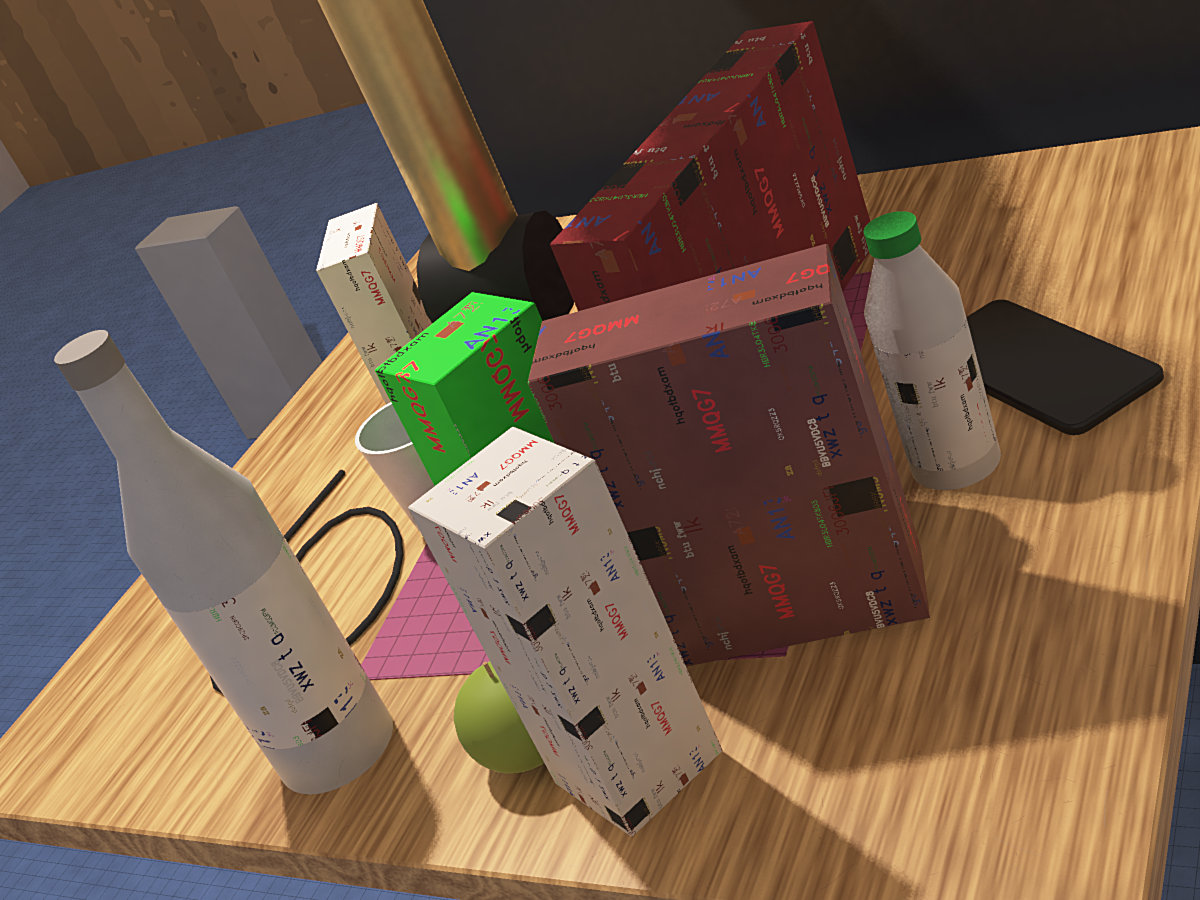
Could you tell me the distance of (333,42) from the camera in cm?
429.4

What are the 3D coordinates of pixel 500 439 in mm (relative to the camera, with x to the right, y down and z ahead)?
(-49, -5, 741)

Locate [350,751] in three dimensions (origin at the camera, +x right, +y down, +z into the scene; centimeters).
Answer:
(-14.7, 17.8, 88.1)

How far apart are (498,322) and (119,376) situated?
0.865ft

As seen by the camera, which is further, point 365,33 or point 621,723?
point 365,33

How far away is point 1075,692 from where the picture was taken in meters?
0.75

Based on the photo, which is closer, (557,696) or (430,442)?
(557,696)

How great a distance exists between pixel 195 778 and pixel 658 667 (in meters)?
0.35

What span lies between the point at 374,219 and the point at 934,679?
56.2 centimetres

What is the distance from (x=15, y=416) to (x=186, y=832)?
2731 mm

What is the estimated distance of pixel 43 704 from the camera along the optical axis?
1075 mm

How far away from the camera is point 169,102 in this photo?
4.58 meters

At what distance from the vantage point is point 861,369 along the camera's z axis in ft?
2.56

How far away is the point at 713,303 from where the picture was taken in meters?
0.76

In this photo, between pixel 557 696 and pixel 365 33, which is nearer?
pixel 557 696

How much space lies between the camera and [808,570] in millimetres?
814

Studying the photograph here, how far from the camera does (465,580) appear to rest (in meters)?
0.72
